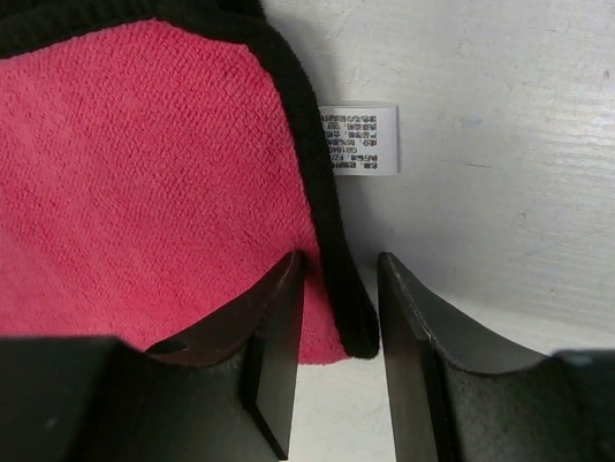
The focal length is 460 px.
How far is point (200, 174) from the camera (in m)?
0.147
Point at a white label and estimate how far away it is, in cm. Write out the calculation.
Position in the image: (362, 133)
Endpoints: (327, 140), (396, 140)
Size in the image = 396 - 327 = 69 px
True size: about 2.1 cm
Depth = focal length * true size / size in the image = 460 * 2.1 / 69 = 14.0 cm
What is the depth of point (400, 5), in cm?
11.3
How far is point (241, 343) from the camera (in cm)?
7.4
